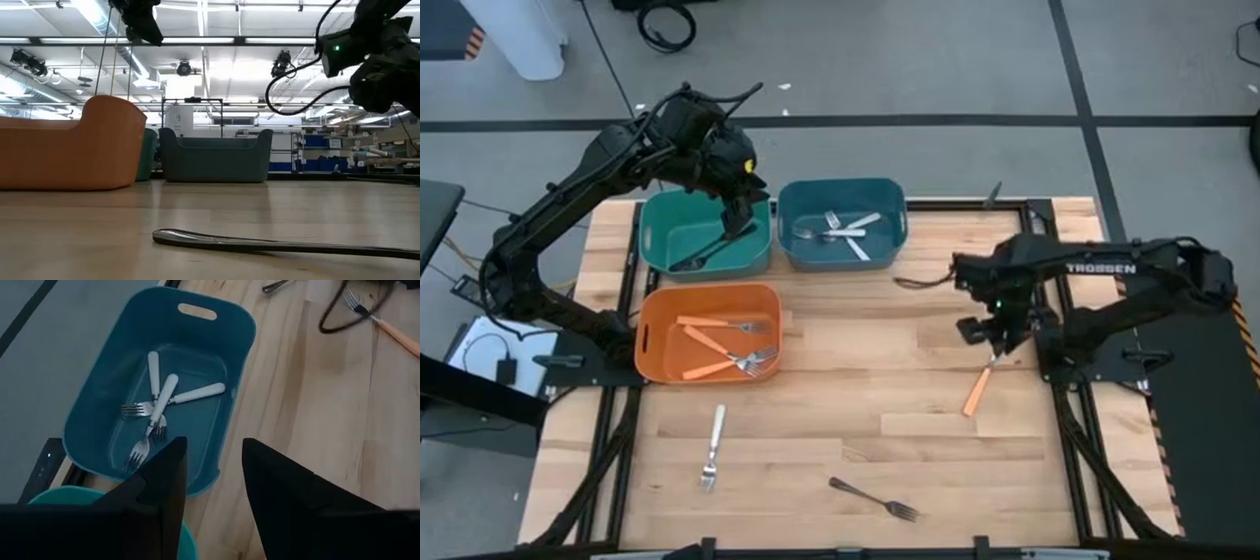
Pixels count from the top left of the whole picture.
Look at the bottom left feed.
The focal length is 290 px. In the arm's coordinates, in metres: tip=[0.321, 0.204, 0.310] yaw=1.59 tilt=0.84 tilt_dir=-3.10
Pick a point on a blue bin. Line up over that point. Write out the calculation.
Blue bin: at (162, 397)
Going straight down, the gripper lands at: (208, 526)
Error right in the image ≈ -0.068 m
Error up in the image ≈ 0.189 m
Image right, in the arm's axes = (cos(yaw), sin(yaw)) = (cos(1.59), sin(1.59)) = (-0.019, 1.000)
Image up, in the arm's axes = (-sin(yaw), cos(yaw)) = (-1.000, -0.019)
Move = error right × image right + error up × image up = -0.068 × (-0.019, 1.000) + 0.189 × (-1.000, -0.019) = (-0.188, -0.072) m
Target = tip + move = (0.321, 0.204) + (-0.188, -0.072) = (0.133, 0.132) m
Length of the move = √((-0.188)² + (-0.072)²) = 0.201 m
Lined up already (within 0.02 m)? 0.201 ≥ 0.02, so no
